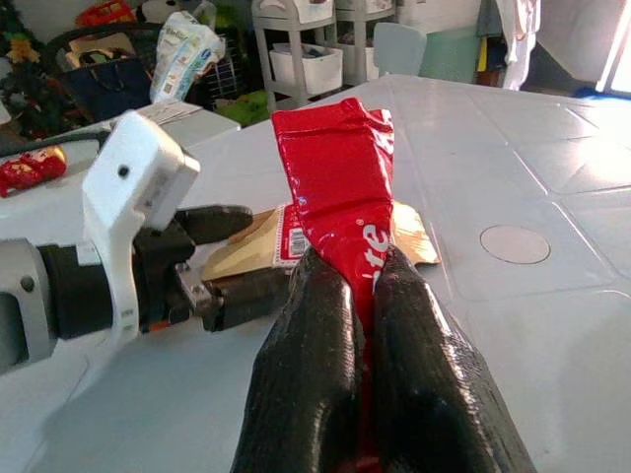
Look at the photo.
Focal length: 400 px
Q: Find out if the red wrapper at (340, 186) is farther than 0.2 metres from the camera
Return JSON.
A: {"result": false}
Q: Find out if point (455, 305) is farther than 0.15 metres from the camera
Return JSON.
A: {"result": true}
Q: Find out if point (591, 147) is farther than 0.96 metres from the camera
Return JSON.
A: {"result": false}
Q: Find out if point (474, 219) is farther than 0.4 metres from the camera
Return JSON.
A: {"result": false}
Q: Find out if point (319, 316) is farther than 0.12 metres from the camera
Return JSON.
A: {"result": false}
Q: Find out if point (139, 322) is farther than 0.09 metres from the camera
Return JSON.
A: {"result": true}
